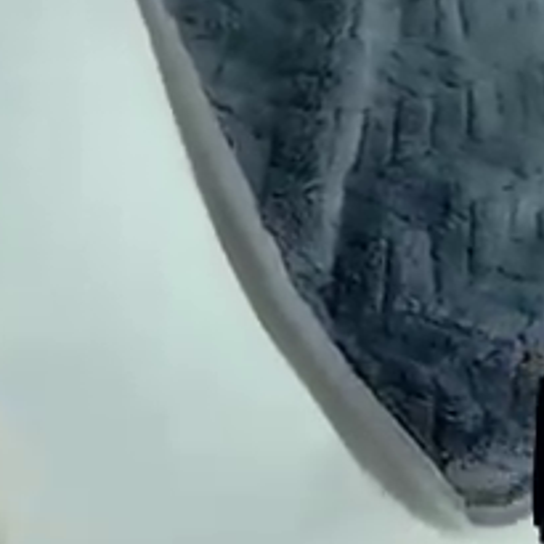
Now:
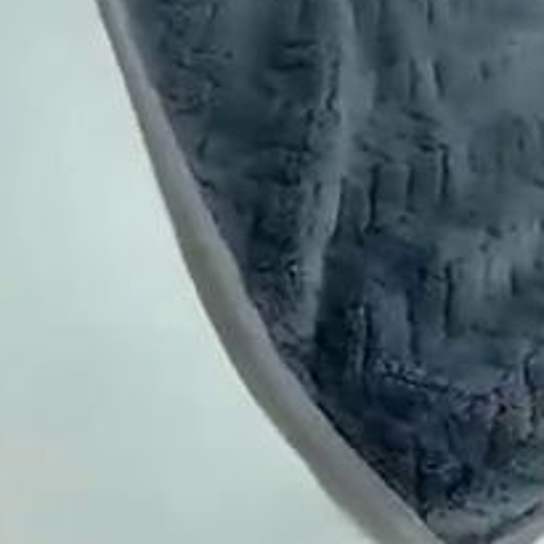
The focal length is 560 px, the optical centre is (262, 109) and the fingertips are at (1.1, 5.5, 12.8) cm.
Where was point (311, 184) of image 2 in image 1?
[332, 110]
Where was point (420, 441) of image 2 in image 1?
[440, 384]
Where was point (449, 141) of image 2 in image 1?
[475, 78]
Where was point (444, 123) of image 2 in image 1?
[469, 61]
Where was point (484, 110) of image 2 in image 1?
[509, 52]
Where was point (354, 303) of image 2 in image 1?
[374, 236]
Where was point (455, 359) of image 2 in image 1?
[479, 300]
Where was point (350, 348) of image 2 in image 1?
[369, 282]
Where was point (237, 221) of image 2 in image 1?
[254, 146]
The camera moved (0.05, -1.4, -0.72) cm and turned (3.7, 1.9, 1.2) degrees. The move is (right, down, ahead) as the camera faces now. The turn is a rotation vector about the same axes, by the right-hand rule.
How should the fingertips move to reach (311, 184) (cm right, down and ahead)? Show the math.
Same point in image 1: (332, 110)
Lens distortion: small
With the camera's turn undone = (332, 110) rotated by (-3.7, -1.9, -1.2) degrees = (314, 145)
Disparity in y = 145 − 184 = -39 px
Pixels from centre = 145 − 109 = 36 px
Depth = (focal length × move down − pixels from centre × move ahead) / disparity = (560 × (-1.4) − 36 × (-0.72)) / (-39) = (-784 − (-25.92)) / (-39) = -758.08 / (-39) = 19.4 cm
Right of the camera = (x − centre x) × depth / focal length = (311 − 262) × 19.4 / 560 = 1.7 cm
Down from the camera = (y − centre y) × depth / focal length = (184 − 109) × 19.4 / 560 = 2.6 cm
From the fingertips = (right, down, depth) − fingertips = (1.7, 2.6, 19.4) − (1.1, 5.5, 12.8) = (0.6, -2.9, 6.6) cm
Between the fingers? no
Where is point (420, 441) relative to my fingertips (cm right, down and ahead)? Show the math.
Same point in image 1: (440, 384)
Lens distortion: too large to triangulate
Estimated depth ≈ 14.4 cm
Right of the camera ≈ 4.8 cm
Down from the camera ≈ 10.1 cm
From the fingertips = (right, down, depth) − fingertips = (4.8, 10.1, 14.4) − (1.1, 5.5, 12.8) = (3.7, 4.6, 1.6) cm
Between the fingers? no
